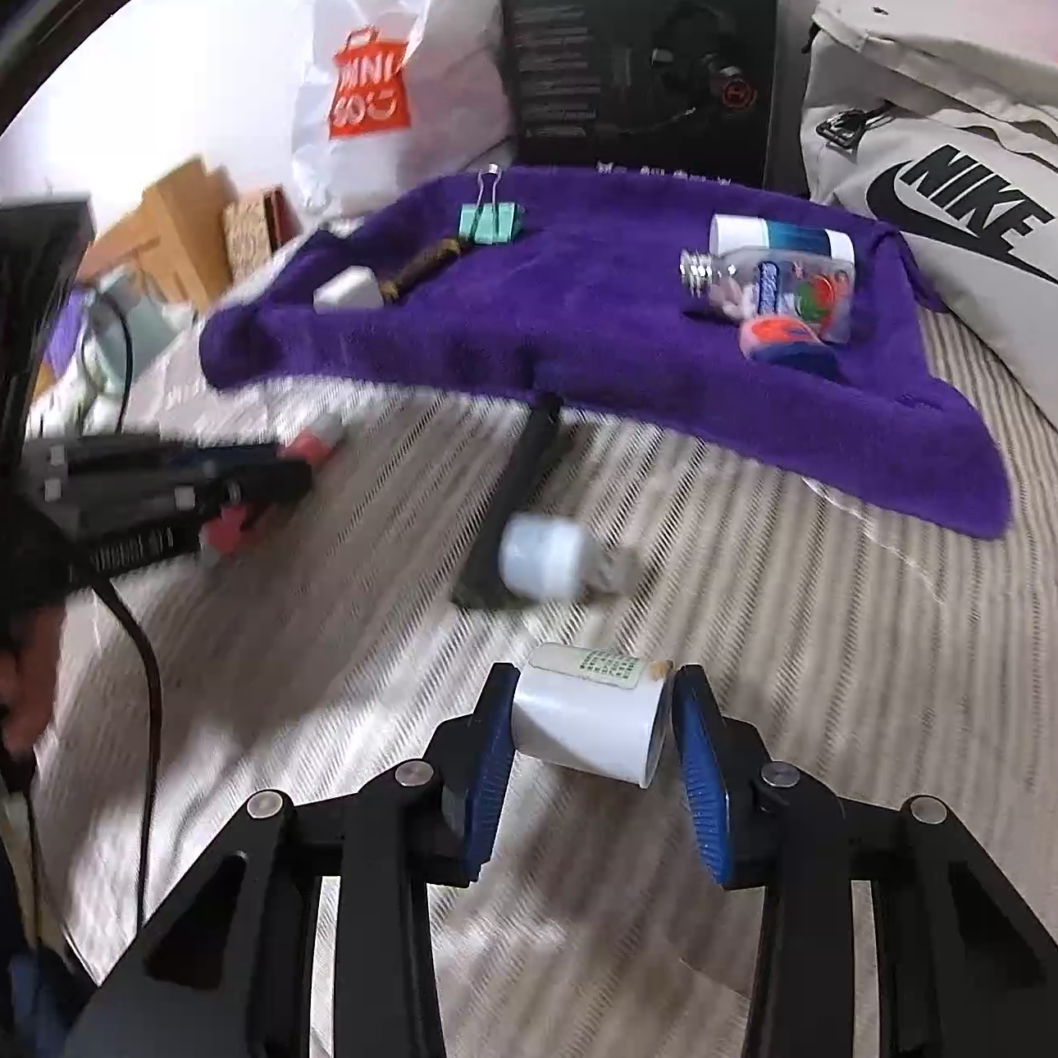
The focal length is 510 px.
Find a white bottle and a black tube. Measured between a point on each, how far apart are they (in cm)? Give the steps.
White bottle: pixel (588, 722), depth ≈ 9.7 cm
Black tube: pixel (518, 484), depth ≈ 15.5 cm
Gap across the image ≈ 6.0 cm
Depth gap = 15.5 - 9.7 = 5.8 cm
Total distance = √(gap across the image² + depth gap²) = √(6.0² + 5.8²) = 8.3 cm
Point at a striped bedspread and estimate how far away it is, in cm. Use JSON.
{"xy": [956, 688], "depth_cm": 12.5}
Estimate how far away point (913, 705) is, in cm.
12.4
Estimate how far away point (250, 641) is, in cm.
14.6
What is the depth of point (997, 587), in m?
0.140
